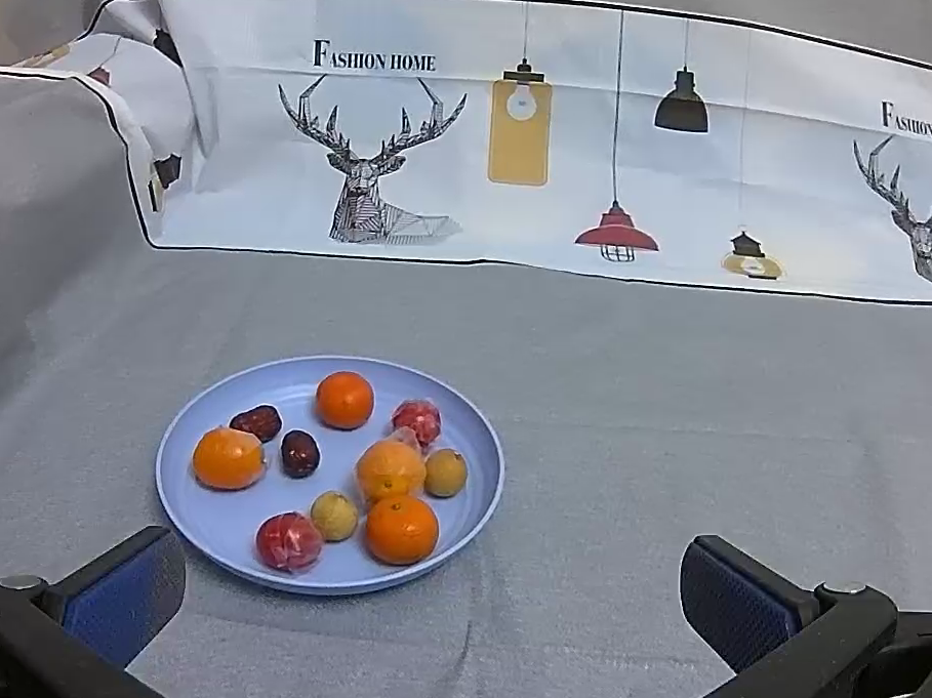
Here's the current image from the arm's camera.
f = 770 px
The orange seen at (403,532) width? approximately 37 mm
Using depth, how far is the small yellow fruit seen at (443,477) from the printed deer cloth seen at (603,139)? approximately 460 mm
Which is farther away in this picture, the printed deer cloth seen at (603,139) or the orange seen at (403,532)? the printed deer cloth
